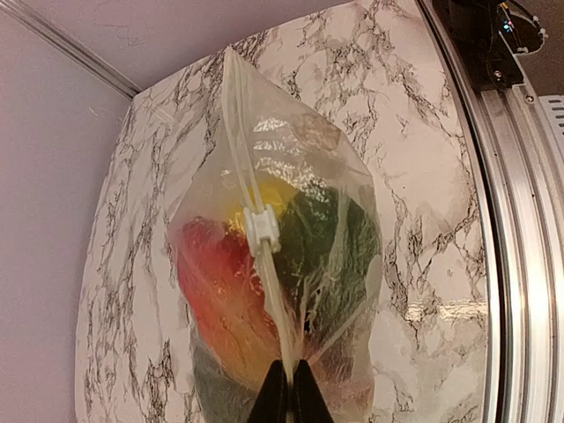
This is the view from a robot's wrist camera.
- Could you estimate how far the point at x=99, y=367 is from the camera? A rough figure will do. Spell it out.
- seventeen inches
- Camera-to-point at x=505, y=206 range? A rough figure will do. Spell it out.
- nine inches
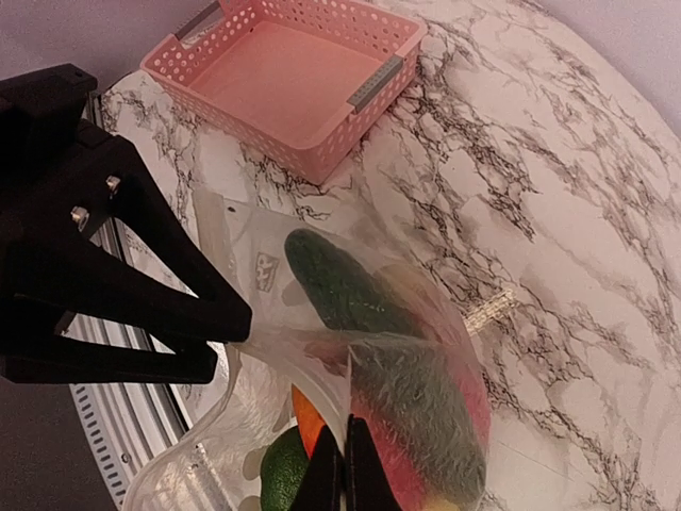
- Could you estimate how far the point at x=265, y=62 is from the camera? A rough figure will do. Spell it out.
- eighteen inches
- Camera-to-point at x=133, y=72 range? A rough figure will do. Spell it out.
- twenty inches
